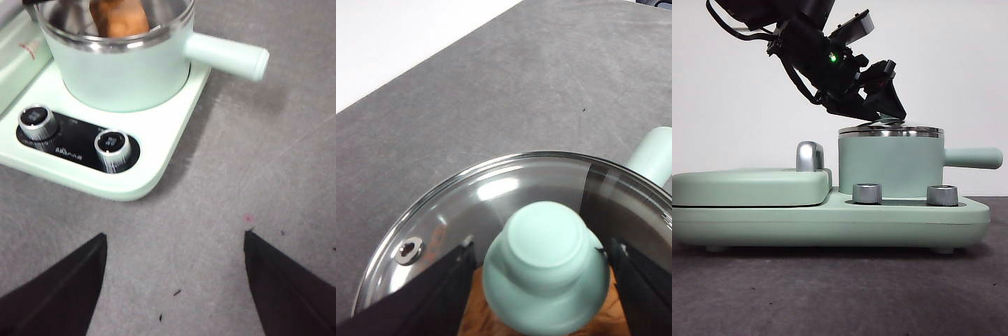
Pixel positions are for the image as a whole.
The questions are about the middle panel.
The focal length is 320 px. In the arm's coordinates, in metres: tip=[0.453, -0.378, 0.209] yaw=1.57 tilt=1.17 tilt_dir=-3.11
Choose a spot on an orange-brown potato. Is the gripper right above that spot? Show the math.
Orange-brown potato: pixel (481, 321)
Going straight down, the gripper lands at: (546, 248)
Error right in the picture ≈ -0.028 m
Error up in the picture ≈ -0.016 m
Picture right, in the arm's axes = (cos(yaw), sin(yaw)) = (cos(1.57), sin(1.57)) = (0.001, 1.000)
Picture up, in the arm's axes = (-sin(yaw), cos(yaw)) = (-1.000, 0.001)
Move = error right × picture right + error up × picture up = -0.028 × (0.001, 1.000) + (-0.016) × (-1.000, 0.001) = (0.016, -0.028) m
New position = tip + move = (0.453, -0.378) + (0.016, -0.028) = (0.469, -0.406) m
Distance to move = √(0.016² + (-0.028)²) = 0.032 m
Lined up (within 0.02 m)? 0.032 ≥ 0.02, so no
